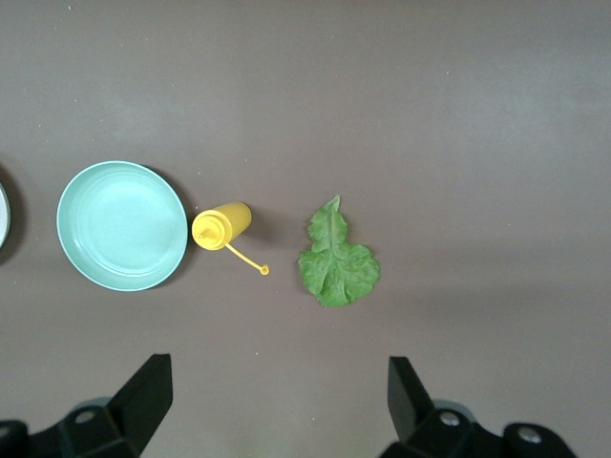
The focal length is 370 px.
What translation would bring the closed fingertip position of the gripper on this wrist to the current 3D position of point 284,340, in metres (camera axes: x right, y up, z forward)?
(-0.026, -0.118, 0.435)

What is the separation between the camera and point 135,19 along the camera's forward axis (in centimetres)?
52.1

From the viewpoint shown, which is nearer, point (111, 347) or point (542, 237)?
point (542, 237)

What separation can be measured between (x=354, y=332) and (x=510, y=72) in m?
0.448

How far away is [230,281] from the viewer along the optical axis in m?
0.584

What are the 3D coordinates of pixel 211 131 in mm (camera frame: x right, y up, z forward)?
(-142, 147, 544)

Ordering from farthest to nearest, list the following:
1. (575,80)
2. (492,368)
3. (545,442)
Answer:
(492,368)
(575,80)
(545,442)

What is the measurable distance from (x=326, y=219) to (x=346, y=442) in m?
0.389

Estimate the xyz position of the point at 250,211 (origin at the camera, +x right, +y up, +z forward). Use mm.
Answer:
(-87, 29, 562)

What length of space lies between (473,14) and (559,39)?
126 mm

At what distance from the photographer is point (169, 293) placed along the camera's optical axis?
0.590m

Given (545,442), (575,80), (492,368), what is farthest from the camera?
(492,368)

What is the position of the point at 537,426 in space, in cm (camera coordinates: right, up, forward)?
(6.2, -5.3, 9.9)

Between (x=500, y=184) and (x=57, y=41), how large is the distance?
0.679m

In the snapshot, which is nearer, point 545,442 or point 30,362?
point 545,442

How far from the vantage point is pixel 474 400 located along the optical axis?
0.607m

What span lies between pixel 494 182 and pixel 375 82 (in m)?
0.229

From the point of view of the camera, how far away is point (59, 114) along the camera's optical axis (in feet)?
1.793

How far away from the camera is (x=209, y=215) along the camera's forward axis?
16.53 inches

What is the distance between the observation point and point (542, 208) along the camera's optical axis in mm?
549

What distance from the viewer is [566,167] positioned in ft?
1.764

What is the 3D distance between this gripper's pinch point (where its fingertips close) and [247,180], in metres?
0.422

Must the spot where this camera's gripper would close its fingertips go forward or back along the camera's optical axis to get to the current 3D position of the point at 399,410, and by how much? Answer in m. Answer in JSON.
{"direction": "back", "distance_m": 0.035}

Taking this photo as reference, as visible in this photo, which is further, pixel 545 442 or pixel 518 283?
pixel 518 283

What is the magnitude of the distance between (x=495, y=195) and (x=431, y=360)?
0.916ft

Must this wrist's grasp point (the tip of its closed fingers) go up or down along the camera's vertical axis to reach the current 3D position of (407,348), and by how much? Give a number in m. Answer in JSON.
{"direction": "down", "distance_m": 0.131}

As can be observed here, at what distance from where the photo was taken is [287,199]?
55.9 centimetres
